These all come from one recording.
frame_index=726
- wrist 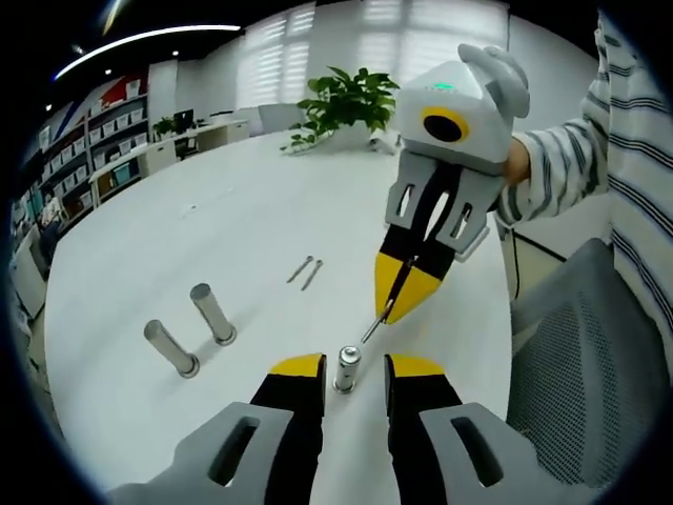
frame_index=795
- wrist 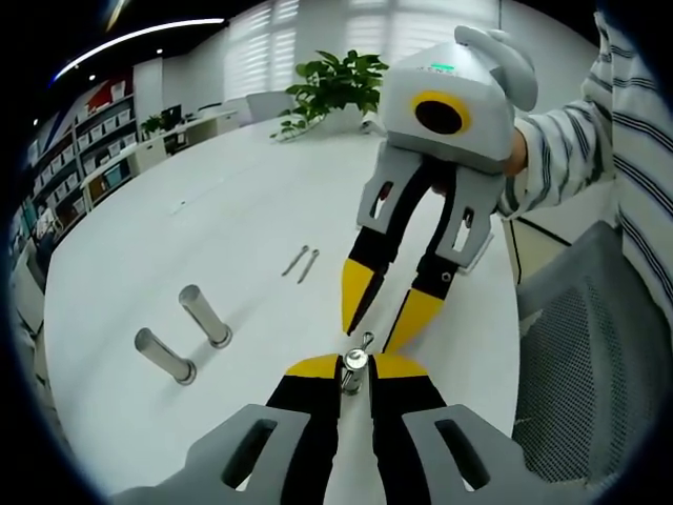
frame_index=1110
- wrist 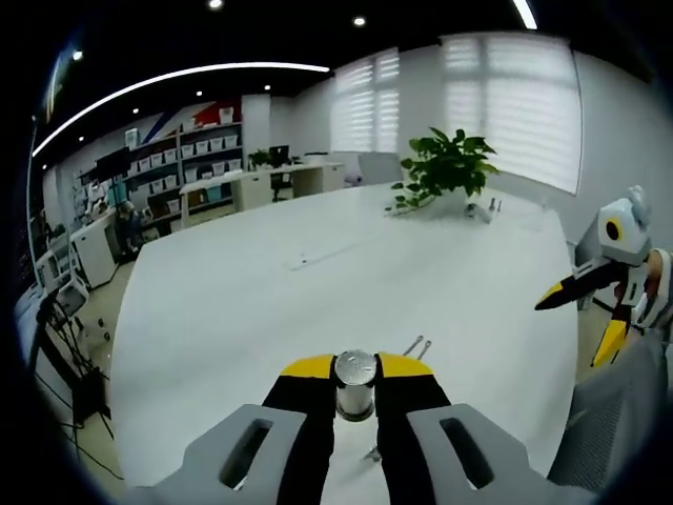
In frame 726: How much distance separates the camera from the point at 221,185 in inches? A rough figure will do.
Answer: 18
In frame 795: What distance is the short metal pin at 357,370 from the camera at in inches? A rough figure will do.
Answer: 4
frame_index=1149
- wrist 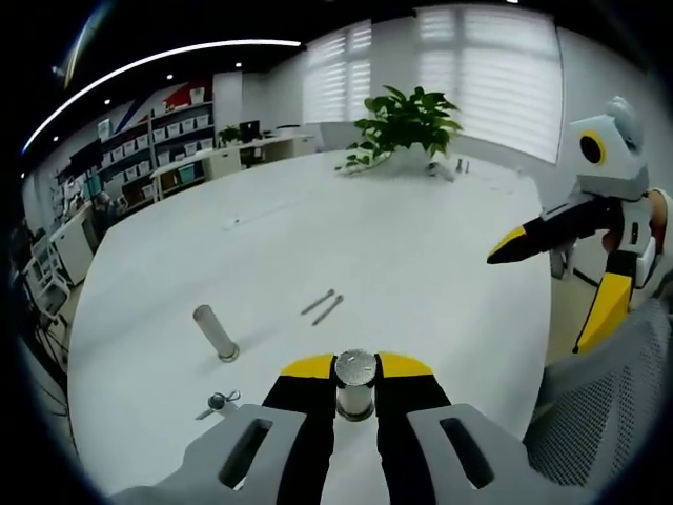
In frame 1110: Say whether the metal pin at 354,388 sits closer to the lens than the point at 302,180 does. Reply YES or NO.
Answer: YES.
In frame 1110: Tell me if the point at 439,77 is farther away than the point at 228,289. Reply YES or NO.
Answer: YES.
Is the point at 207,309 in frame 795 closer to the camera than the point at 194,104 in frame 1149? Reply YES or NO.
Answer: YES.
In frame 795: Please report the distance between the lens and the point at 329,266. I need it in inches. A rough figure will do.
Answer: 10
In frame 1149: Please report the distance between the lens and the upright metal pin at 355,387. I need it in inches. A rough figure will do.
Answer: 3
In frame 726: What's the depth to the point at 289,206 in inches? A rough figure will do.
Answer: 16
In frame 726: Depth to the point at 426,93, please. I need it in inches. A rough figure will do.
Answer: 3
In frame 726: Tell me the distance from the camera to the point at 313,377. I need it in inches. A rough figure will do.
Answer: 3
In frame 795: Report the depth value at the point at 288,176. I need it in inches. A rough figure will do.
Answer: 17
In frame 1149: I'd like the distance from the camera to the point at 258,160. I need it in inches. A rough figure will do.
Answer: 133
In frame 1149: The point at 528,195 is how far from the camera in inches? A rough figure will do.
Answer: 30
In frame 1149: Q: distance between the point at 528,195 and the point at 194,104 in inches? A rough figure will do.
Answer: 211
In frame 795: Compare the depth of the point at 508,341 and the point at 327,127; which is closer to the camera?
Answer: point at 508,341
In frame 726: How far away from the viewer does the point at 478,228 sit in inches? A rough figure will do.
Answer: 5
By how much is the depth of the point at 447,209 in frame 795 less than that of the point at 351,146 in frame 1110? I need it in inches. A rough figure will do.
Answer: 133
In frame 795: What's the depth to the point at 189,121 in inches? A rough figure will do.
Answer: 88
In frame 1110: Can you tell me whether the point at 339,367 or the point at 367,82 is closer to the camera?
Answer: point at 339,367
